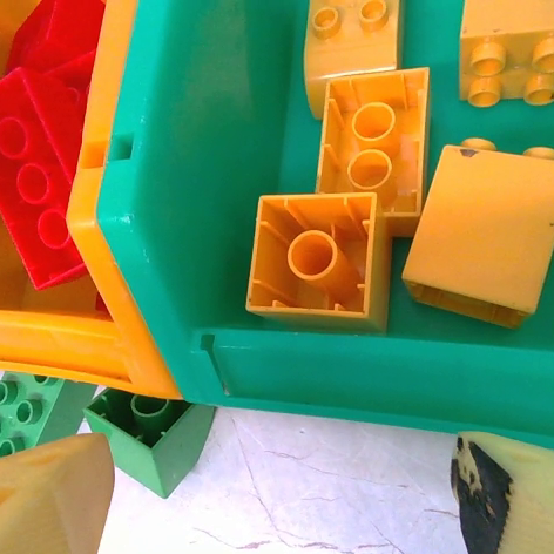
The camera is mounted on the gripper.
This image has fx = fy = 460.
Input: If the image were mirrored left to right before planning, on which side, left or right, would the yellow lego @ <484, 241> appear?
(A) left
(B) right
Output: A
Input: Suppose the green lego @ <155, 434> and the yellow lego @ <484, 241> swapped spots. In the image, which side of the green lego @ <155, 434> would the yellow lego @ <484, 241> then be on: left or right?
(A) right
(B) left
Output: B
Input: If this photo were flipped left-to-right, on which side would the green lego @ <155, 434> appear, right or left?
(A) left
(B) right
Output: B
Input: Trimming the image from the top edge downward, which of the yellow lego @ <484, 241> or the green lego @ <155, 434> stays visible longer?
(A) the green lego
(B) the yellow lego
Output: A
